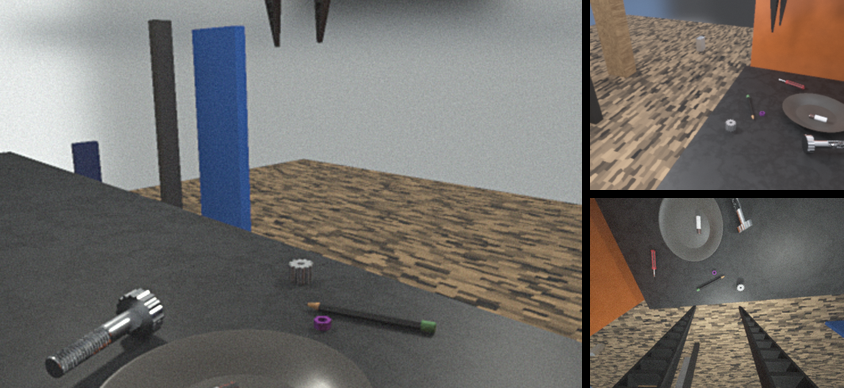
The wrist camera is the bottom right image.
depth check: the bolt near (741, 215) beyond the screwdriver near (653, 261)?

No.

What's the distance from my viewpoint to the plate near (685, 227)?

33.2 cm.

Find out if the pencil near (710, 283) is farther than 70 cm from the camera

No.

